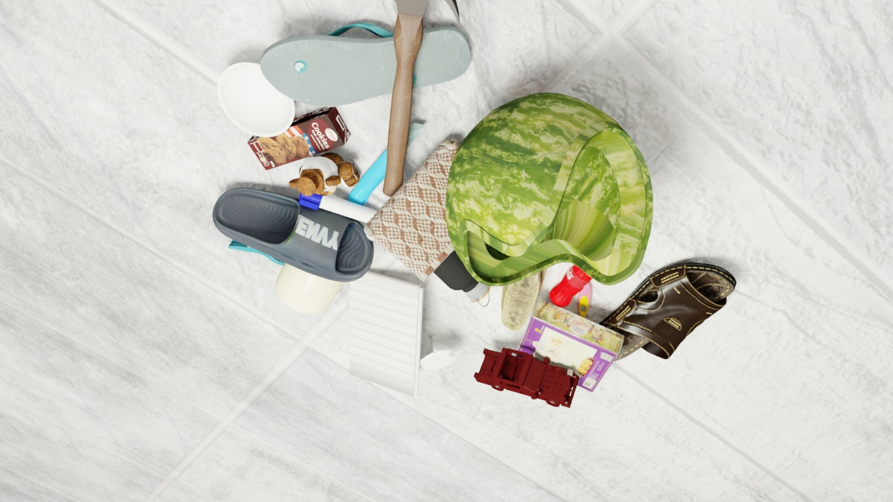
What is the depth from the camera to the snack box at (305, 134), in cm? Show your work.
Opposite edges: (254, 154), (344, 121)
Real size across the line of sight ≈ 13.9 cm
Apparent size = √((344 − 254)² + (154 − 121)²) = 96 px
Focal length ≈ 640 px
Distance = focal length × real size ÷ apparent size = 640 × 13.9 ÷ 96 = 92.7 cm
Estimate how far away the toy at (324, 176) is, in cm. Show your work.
Opposite edges: (289, 185), (354, 165)
Real size across the line of sight ≈ 9.9 cm
Apparent size = √((354 − 289)² + (185 − 165)²) = 68 px
Distance = focal length × real size ÷ apparent size = 640 × 9.9 ÷ 68 = 93.2 cm
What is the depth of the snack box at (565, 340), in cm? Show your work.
Opposite edges: (527, 326), (610, 365)
Real size across the line of sight ≈ 15.2 cm
Apparent size = √((610 − 527)² + (365 − 326)²) = 92 px
Distance = focal length × real size ÷ apparent size = 640 × 15.2 ÷ 92 = 105.7 cm
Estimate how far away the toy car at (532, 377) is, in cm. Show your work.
Opposite edges: (482, 363), (575, 389)
Real size across the line of sight ≈ 16.1 cm
Apparent size = √((575 − 482)² + (389 − 363)²) = 97 px
Distance = focal length × real size ÷ apparent size = 640 × 16.1 ÷ 97 = 106.2 cm
